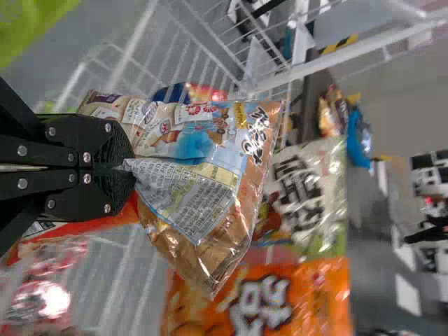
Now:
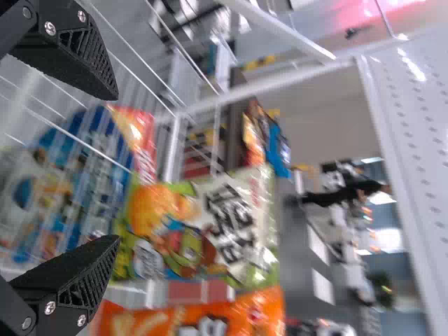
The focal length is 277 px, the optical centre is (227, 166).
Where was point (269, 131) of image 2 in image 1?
[347, 116]
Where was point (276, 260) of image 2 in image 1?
[343, 232]
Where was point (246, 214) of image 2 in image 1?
[313, 184]
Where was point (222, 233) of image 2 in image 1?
[288, 202]
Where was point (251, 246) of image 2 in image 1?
[317, 214]
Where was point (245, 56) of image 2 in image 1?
[324, 38]
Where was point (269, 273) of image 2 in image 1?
[336, 244]
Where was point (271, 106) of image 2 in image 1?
[351, 90]
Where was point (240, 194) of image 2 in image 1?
[308, 166]
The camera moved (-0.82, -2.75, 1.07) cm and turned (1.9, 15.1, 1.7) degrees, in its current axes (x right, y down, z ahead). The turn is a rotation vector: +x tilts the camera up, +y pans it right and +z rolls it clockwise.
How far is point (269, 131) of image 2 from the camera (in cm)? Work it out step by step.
Match in image 1: (347, 116)
Lens distortion: small
With the camera's turn undone = (347, 116) rotated by (-1.9, -15.1, -1.7) degrees = (266, 126)
Disparity in y = 126 − 131 = -5 px, too small to triangulate
Depth ≈ 162.4 cm
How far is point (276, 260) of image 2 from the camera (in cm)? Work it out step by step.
Match in image 1: (343, 232)
Lens distortion: small
With the camera's turn undone = (343, 232) rotated by (-1.9, -15.1, -1.7) degrees = (267, 235)
Disparity in y = 235 − 260 = -25 px
Pixels from centre = 235 − 166 = 69 px
Depth = (focal length × move down − pixels from centre × move ahead) ÷ disparity = (277 × (-2.75) − 69 × 1.07) ÷ (-25) = (-761.75 − 73.83) ÷ (-25) = -835.58 ÷ (-25) = 33.4 cm
